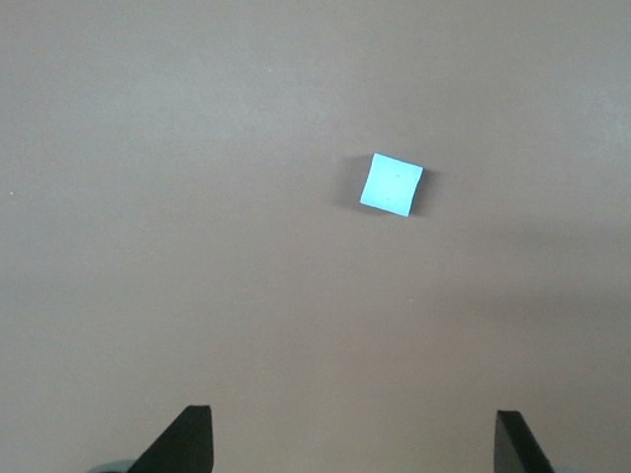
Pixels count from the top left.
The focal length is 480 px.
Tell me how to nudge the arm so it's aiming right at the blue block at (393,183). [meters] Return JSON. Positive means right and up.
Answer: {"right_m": 0.020, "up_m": 0.112}
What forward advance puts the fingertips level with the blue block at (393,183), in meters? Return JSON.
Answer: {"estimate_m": 0.409}
